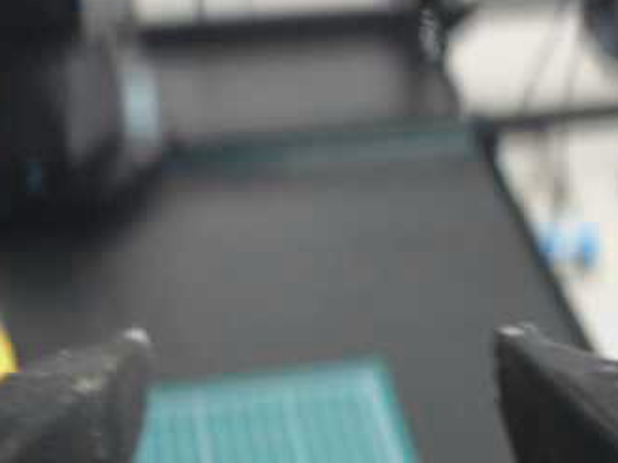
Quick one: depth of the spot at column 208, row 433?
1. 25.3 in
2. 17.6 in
1. 25.3 in

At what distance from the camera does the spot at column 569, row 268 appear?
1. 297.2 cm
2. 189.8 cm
2. 189.8 cm

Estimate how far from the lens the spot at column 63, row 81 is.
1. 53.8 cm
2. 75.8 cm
2. 75.8 cm

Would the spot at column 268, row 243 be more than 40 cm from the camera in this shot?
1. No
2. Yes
2. Yes

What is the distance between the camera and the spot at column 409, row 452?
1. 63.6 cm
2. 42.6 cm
1. 63.6 cm

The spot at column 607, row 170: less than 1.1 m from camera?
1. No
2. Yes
1. No

